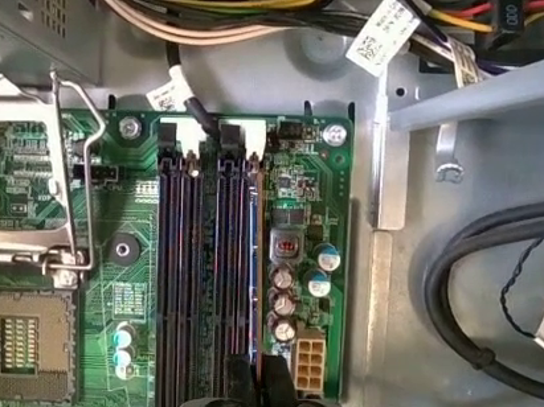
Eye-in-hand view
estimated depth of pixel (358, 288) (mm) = 202
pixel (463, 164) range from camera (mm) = 206
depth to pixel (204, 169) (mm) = 178
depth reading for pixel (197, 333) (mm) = 182
